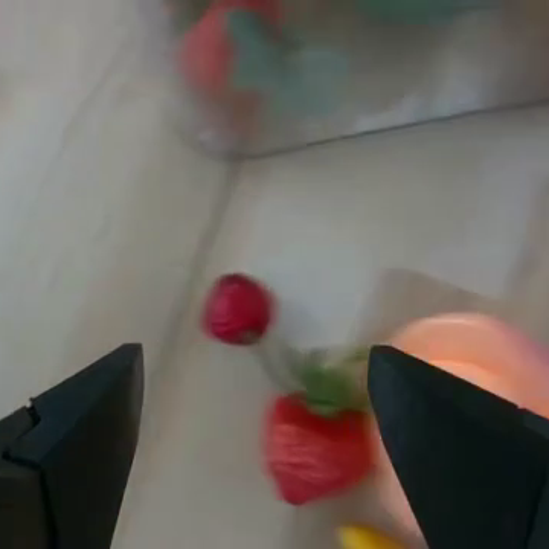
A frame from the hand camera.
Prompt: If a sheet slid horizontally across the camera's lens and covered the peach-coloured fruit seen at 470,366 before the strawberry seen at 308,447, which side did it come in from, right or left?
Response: right

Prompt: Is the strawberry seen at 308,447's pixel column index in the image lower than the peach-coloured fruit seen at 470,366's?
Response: yes

